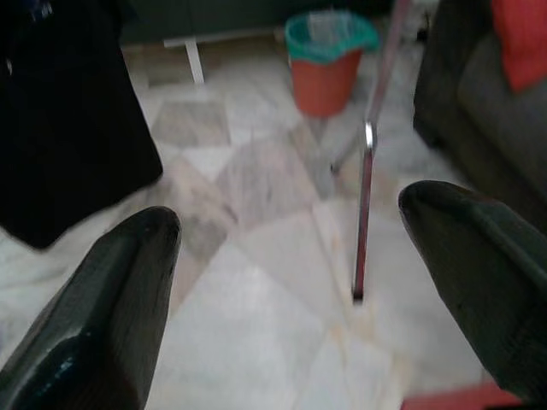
* **measured distance the surface at (326, 140) to the surface at (336, 171):** 14.2 centimeters
* **measured distance the surface at (422, 162) to the surface at (215, 392):** 84.5 centimeters
* **measured distance the surface at (331, 43) to the surface at (328, 202):** 47.4 centimeters
* **distance camera to the surface at (328, 202):** 96.1 centimeters
* **estimated depth of the surface at (215, 392):** 67.4 centimeters
* **the surface at (303, 22) depth from viewpoint:** 110.2 centimeters
* **the surface at (422, 162) distance to camera:** 105.0 centimeters
